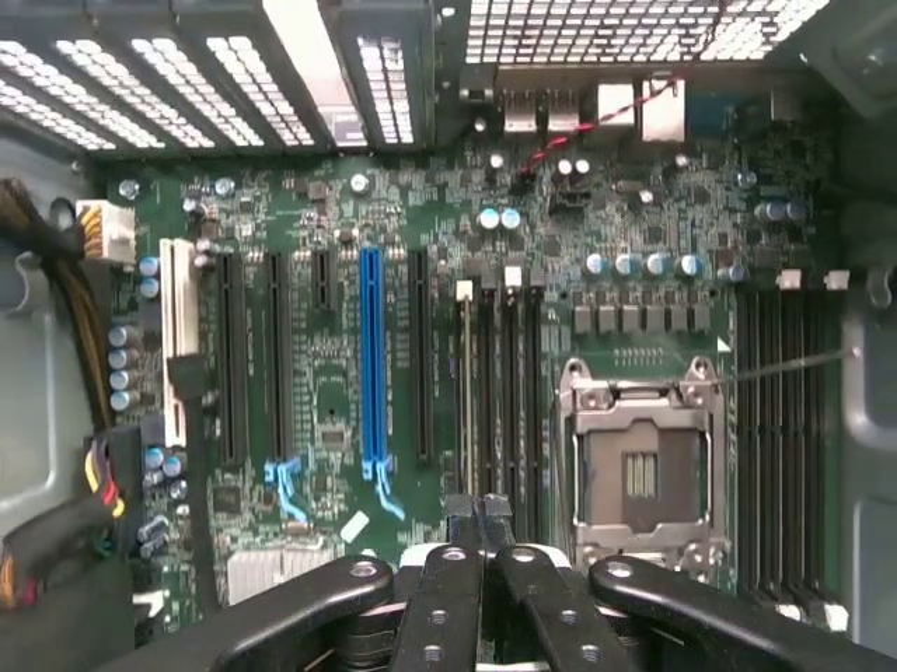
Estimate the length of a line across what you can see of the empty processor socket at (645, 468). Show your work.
Actual size ≈ 7.5 cm
Edge pixels: (558, 469), (725, 468)
Size in the image = sqrt((725 - 558)^2 + (469 - 468)^2) = 167 px
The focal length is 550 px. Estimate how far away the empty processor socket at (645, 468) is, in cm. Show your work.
Distance from the camera = focal length * actual size / size in the image = 550 * 7.5 / 167 = 24.7 cm
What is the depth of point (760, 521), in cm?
24.7
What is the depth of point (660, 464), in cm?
24.4
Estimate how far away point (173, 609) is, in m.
0.246
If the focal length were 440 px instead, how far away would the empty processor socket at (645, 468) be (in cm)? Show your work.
Distance from the camera = focal length * actual size / size in the image = 440 * 7.5 / 167 = 19.8 cm
